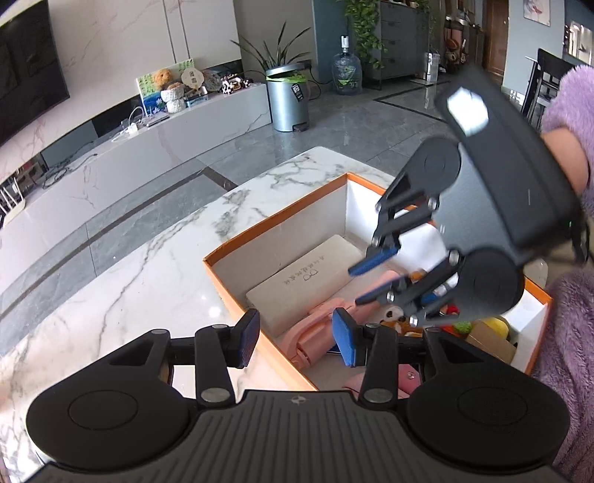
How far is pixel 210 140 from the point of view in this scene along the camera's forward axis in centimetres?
158.2

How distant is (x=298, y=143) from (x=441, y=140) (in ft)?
4.92

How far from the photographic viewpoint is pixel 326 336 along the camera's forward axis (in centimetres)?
27.5

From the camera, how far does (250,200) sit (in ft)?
1.66

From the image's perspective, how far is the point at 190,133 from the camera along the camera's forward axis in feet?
4.78

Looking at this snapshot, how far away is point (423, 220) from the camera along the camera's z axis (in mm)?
176

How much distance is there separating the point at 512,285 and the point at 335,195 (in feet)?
0.86

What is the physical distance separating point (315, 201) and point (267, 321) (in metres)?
0.15

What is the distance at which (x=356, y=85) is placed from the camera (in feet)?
7.09

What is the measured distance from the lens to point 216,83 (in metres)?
1.54

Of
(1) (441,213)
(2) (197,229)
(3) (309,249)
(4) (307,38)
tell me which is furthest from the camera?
(4) (307,38)

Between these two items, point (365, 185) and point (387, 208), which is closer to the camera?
point (387, 208)

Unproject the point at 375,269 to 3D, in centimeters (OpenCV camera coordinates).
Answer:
(10.7, 3.1, 36.7)

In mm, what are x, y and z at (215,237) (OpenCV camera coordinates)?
(-134, -15, 442)

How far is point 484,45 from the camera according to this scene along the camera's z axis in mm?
3145

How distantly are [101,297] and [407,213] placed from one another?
457 mm

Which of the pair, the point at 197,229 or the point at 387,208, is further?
the point at 197,229

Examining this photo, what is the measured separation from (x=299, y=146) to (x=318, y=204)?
1295mm

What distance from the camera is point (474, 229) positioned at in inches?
5.56

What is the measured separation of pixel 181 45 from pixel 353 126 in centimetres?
126.0

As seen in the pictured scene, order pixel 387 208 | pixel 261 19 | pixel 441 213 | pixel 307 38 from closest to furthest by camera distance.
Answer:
pixel 441 213 < pixel 387 208 < pixel 261 19 < pixel 307 38

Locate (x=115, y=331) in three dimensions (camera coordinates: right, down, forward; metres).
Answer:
(-0.264, 0.123, 0.326)

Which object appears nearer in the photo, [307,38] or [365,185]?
[365,185]
